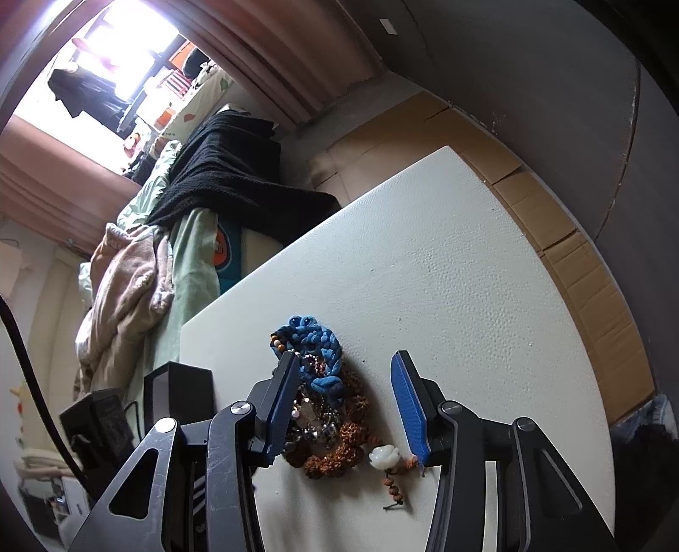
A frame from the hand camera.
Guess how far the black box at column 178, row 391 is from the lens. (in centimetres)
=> ~22.6 cm
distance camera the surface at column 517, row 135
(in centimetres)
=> ~51.0 cm
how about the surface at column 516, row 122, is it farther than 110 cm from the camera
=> nope
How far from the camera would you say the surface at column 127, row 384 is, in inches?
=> ~18.6 in
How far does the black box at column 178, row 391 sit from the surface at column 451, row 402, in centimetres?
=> ~26.9 cm
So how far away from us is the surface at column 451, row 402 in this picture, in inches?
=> ~3.1 in
